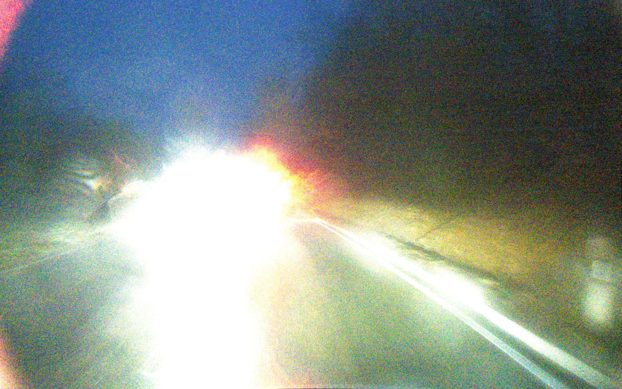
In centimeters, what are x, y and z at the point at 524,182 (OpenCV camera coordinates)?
(574, -24, 1445)

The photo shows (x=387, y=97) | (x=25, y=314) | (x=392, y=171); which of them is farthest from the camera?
(x=392, y=171)

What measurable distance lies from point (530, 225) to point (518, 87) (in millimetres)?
6006

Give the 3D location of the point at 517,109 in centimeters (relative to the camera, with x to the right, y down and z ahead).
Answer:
(658, -254, 1709)

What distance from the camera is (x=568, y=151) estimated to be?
481 inches

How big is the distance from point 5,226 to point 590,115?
17436 millimetres

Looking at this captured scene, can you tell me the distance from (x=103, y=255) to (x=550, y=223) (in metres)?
9.52

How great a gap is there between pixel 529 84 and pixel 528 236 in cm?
874

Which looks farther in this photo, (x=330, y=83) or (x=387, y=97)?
(x=330, y=83)

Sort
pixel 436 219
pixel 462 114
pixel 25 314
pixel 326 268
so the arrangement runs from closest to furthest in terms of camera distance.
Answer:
pixel 25 314
pixel 326 268
pixel 436 219
pixel 462 114

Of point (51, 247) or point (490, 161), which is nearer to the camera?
point (51, 247)

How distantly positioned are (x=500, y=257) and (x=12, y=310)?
8.16 metres

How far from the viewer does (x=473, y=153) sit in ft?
61.6

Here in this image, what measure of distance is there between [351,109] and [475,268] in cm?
2395

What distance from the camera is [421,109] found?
2415cm

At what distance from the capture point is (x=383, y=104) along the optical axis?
90.6ft

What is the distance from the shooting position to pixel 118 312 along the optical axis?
673 centimetres

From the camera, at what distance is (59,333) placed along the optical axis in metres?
5.78

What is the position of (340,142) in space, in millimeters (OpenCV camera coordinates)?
(2016, -3768, 42210)

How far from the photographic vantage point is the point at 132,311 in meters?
6.83

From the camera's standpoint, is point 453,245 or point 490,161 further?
point 490,161

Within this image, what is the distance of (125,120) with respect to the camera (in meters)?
58.7

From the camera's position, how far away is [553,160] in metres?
13.9
